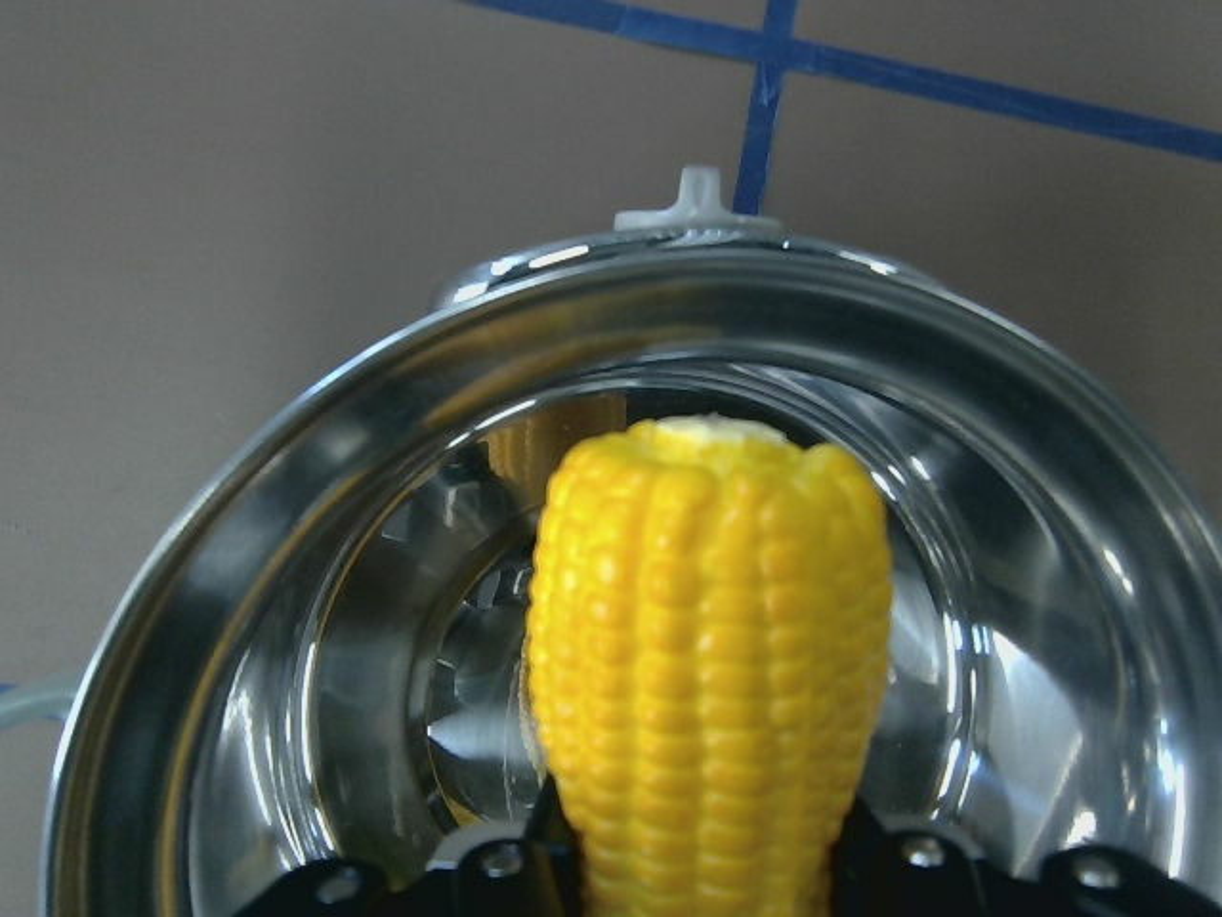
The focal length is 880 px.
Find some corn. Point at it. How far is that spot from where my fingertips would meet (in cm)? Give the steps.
Where the fingertips would meet: pixel (684, 778), depth ≈ 16.0 cm
Corn: pixel (711, 587), depth ≈ 11.0 cm
Ahead = object depth − fingertip depth = 11.0 − 16.0 = -5.0 cm
Right of the fingertips ≈ 0.0 cm
Down from the fingertips ≈ -4.2 cm
Straight-line distance = √(ahead² + right² + down²) = √((-5.0)² + 0.0² + (-4.2)²) = 6.5 cm
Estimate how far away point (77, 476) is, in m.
0.272
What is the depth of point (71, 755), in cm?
14.9
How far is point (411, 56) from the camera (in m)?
0.273
